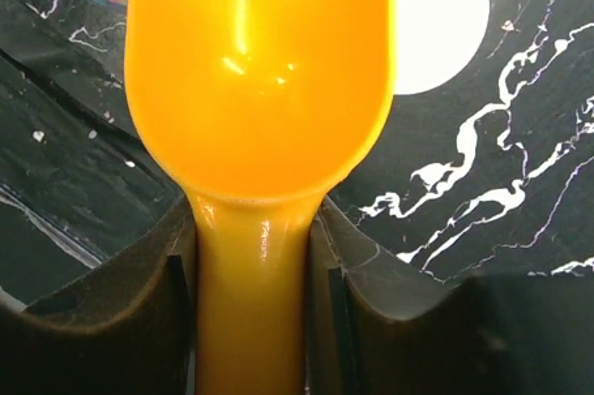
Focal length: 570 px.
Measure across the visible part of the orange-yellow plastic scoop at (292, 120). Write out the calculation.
Actual size ≈ 4.9 cm
Edges: (134, 117), (383, 123)
Apparent size = √((383 − 134)² + (123 − 117)²) = 249 px
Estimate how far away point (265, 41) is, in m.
0.127
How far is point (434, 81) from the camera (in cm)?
29.4
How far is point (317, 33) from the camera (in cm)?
12.3
